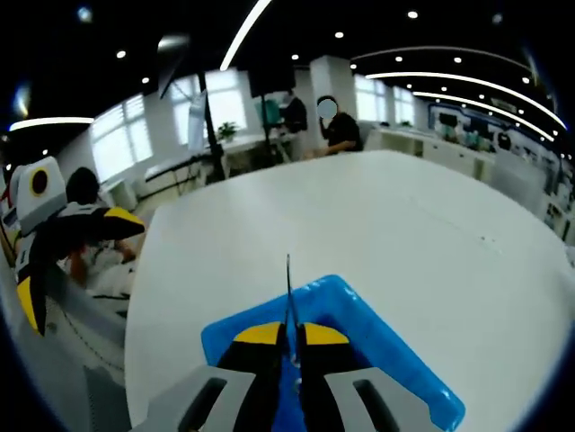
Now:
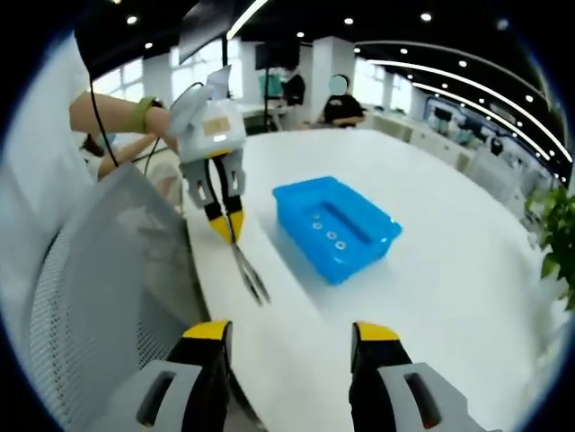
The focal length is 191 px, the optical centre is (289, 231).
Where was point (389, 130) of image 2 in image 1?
[399, 145]
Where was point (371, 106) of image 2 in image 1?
[377, 123]
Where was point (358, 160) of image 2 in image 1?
[378, 200]
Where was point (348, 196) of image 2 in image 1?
[368, 326]
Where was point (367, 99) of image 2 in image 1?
[372, 116]
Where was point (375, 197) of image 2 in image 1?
[413, 277]
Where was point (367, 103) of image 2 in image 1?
[373, 121]
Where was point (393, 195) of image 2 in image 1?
[438, 264]
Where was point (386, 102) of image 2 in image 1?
[391, 116]
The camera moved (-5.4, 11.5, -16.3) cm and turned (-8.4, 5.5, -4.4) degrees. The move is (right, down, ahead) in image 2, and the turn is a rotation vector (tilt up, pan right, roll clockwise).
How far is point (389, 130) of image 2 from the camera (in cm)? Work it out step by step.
Match in image 1: (399, 145)
Lens distortion: too large to triangulate
Depth: about 273.4 cm
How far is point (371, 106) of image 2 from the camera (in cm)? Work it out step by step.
Match in image 1: (377, 123)
Lens distortion: too large to triangulate
Depth: about 428.2 cm
